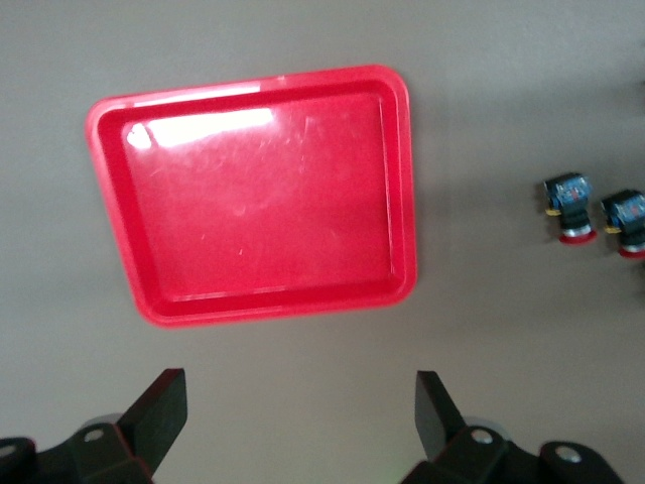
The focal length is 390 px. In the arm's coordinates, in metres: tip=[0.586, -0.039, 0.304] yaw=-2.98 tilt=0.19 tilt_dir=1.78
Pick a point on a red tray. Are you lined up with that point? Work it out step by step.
Red tray: at (258, 196)
Spot straight below the gripper: (313, 227)
Gap right in the image ≈ -0.062 m
Gap up in the image ≈ 0.038 m
Image right, in the arm's axes = (cos(yaw), sin(yaw)) = (cos(-2.98), sin(-2.98)) = (-0.987, -0.161)
Image up, in the arm's axes = (-sin(yaw), cos(yaw)) = (0.161, -0.987)
Move = gap right · image right + gap up · image up = -0.062 · (-0.987, -0.161) + 0.038 · (0.161, -0.987) = (0.067, -0.028) m
Goal = tip + move = (0.586, -0.039) + (0.067, -0.028) = (0.653, -0.067) m
Length of the move = √(0.067² + (-0.028)²) = 0.073 m
Lined up (within 0.02 m)? 0.073 ≥ 0.02, so no
